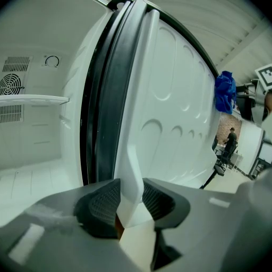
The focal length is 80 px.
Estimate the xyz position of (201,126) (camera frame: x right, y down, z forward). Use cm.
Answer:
(18.6, -2.7, 19.5)

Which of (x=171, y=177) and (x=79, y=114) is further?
(x=171, y=177)

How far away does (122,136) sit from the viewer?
8.9 centimetres

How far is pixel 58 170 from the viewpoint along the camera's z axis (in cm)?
17.6

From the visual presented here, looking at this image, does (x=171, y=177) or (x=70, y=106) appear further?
(x=171, y=177)

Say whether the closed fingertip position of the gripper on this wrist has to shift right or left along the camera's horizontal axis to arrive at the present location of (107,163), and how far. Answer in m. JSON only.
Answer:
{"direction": "left", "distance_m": 0.034}

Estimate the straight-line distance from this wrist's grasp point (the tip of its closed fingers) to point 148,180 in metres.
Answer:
0.023

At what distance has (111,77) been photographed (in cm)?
6.5

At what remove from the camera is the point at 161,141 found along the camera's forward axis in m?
0.137

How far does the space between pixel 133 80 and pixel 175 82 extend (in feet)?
0.279

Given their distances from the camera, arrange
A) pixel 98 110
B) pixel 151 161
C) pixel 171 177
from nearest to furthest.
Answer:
pixel 98 110, pixel 151 161, pixel 171 177

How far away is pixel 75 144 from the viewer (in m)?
0.103

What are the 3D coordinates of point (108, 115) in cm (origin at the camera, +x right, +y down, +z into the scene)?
(-2.8, -2.1, 7.6)

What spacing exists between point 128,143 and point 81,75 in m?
0.112

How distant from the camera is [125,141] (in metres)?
0.088

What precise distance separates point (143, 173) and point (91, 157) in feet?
0.327

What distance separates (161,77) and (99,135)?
116 mm

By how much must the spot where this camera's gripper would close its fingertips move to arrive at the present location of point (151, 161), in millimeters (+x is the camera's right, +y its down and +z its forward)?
(30, -10, 34)

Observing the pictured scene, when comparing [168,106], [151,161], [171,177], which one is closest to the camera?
[168,106]

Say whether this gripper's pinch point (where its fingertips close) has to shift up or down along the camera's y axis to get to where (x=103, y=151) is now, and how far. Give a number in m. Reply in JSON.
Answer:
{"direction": "up", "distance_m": 0.039}

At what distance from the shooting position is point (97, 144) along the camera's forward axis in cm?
8.2

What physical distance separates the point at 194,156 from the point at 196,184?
4.48 inches

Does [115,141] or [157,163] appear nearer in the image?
[115,141]

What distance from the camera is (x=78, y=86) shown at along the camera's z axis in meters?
0.083

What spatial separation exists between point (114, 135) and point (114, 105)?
0.105 feet

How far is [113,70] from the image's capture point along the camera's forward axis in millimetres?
63

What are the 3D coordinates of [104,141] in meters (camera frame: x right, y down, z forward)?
(-0.033, 0.005, 0.083)
